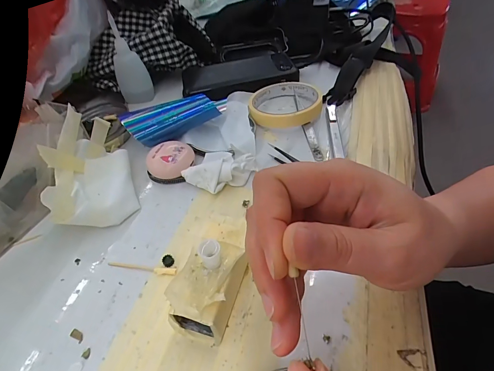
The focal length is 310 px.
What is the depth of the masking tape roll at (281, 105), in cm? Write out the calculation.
Endpoints: (248, 107), (322, 103)
True size ≈ 9.1 cm
Size in the image = √((322 - 248)² + (107 - 103)²) = 74 px
Distance from the camera = focal length × true size / size in the image = 310 × 9.1 / 74 = 38.1 cm
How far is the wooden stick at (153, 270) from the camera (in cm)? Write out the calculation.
Endpoints: (109, 265), (176, 271)
True size ≈ 5.4 cm
Size in the image = √((176 - 109)² + (271 - 265)²) = 67 px
Distance from the camera = focal length × true size / size in the image = 310 × 5.4 / 67 = 25.0 cm
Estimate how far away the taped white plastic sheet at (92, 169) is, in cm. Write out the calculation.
Endpoints: (69, 104), (69, 225)
True size ≈ 11.5 cm
Size in the image = 225 - 104 = 121 px
Distance from the camera = focal length × true size / size in the image = 310 × 11.5 / 121 = 29.5 cm
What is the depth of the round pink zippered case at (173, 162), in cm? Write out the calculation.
Endpoints: (145, 161), (194, 161)
True size ≈ 5.1 cm
Size in the image = 194 - 145 = 49 px
Distance from the camera = focal length × true size / size in the image = 310 × 5.1 / 49 = 32.3 cm
